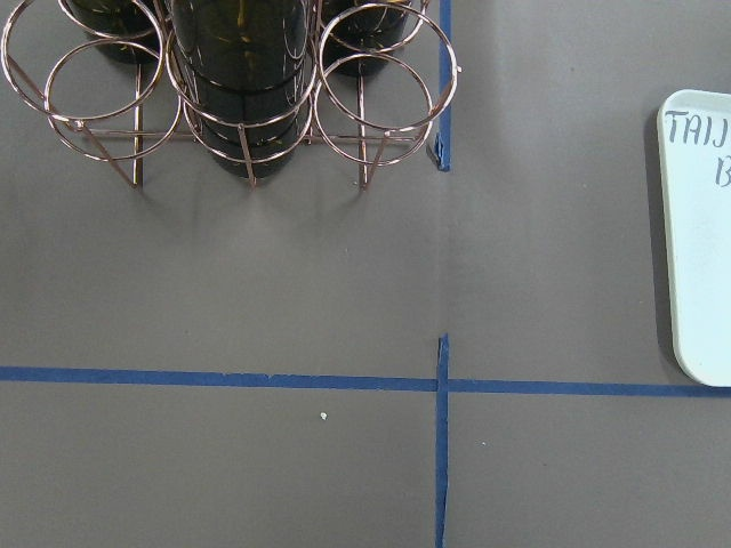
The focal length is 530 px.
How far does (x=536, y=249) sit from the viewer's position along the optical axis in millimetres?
449

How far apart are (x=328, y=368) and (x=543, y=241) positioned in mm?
210

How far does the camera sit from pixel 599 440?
433 millimetres

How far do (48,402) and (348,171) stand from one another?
27.9 cm

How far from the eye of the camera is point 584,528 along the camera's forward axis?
0.419 meters

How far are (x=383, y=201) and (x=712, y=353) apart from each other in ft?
1.030

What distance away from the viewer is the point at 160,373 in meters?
0.387

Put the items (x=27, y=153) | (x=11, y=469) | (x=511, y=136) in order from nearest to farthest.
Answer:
(x=11, y=469) < (x=27, y=153) < (x=511, y=136)

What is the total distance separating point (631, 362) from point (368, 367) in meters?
0.224

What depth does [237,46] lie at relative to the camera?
267 millimetres

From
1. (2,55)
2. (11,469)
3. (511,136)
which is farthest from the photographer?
(511,136)

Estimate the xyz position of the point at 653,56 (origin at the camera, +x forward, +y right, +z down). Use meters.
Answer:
(0.499, 0.271, -0.208)

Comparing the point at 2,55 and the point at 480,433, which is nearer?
the point at 2,55

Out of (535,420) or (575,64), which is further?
(575,64)

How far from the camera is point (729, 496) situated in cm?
44.3

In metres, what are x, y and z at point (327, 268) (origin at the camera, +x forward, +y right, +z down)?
(0.418, -0.031, -0.007)

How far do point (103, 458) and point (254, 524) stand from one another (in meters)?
0.116

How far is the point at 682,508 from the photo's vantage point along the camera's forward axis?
435mm

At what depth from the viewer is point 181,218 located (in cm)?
40.6

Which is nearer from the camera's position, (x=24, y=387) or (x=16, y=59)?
(x=24, y=387)

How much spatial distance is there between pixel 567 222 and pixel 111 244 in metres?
0.369

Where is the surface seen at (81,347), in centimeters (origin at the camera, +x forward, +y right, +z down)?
(38.1, -20.4, 5.1)

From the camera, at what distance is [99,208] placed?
0.397 m
